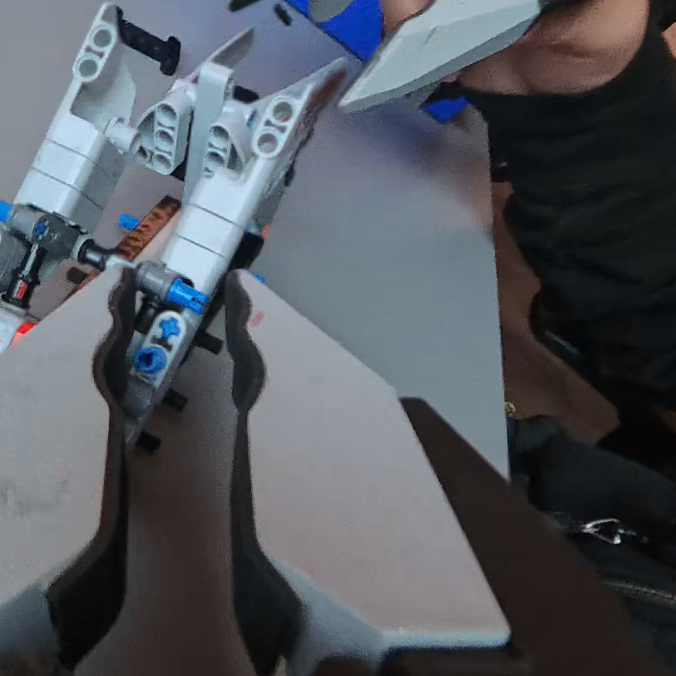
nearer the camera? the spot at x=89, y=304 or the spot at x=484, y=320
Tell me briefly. The closer one is the spot at x=89, y=304.
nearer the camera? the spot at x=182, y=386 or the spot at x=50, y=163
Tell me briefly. The closer one is the spot at x=50, y=163.
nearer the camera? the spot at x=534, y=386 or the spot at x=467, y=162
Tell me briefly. The closer one is the spot at x=467, y=162.
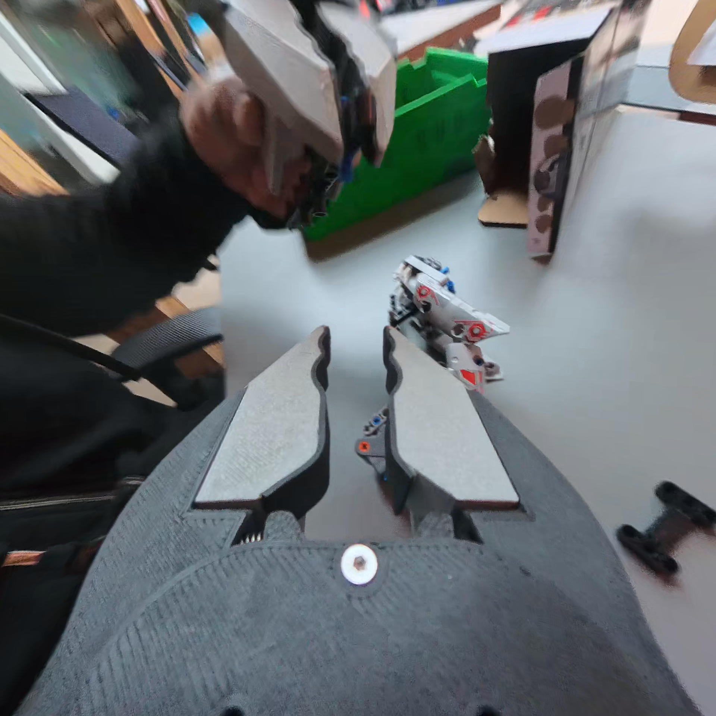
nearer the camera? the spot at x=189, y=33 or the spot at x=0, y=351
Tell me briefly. The closer one is the spot at x=0, y=351.
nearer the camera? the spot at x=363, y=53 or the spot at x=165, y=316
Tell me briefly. The closer one is the spot at x=363, y=53.
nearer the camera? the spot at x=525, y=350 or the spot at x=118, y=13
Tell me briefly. The closer one is the spot at x=525, y=350.
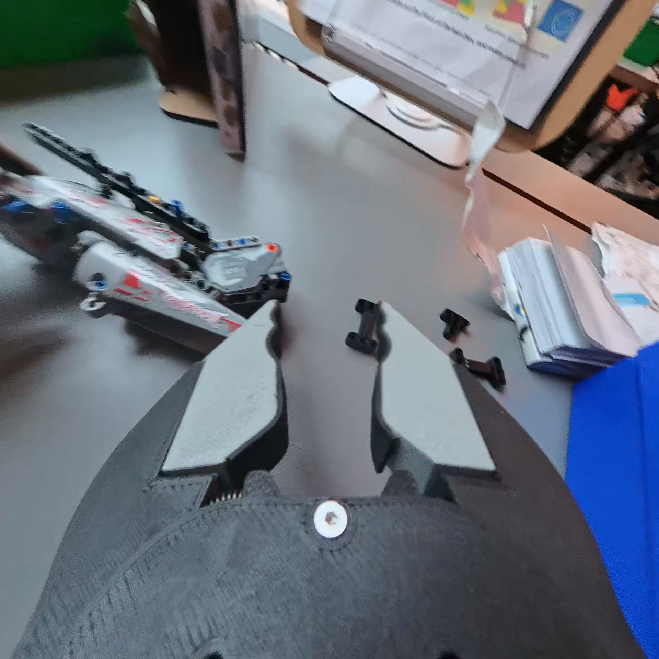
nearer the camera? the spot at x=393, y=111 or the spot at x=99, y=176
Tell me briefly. The closer one is the spot at x=99, y=176.
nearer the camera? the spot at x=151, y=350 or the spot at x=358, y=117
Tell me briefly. The closer one is the spot at x=151, y=350.
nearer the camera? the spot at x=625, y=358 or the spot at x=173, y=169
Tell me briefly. The closer one is the spot at x=625, y=358.
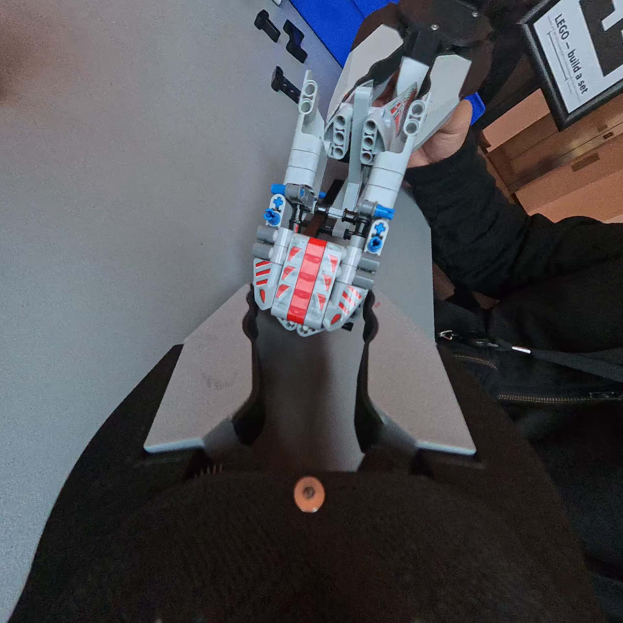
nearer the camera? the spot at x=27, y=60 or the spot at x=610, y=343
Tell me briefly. The closer one is the spot at x=27, y=60.
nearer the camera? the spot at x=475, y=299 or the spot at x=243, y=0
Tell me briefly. The closer one is the spot at x=243, y=0.
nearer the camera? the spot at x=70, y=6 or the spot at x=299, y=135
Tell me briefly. The closer one is the spot at x=299, y=135.
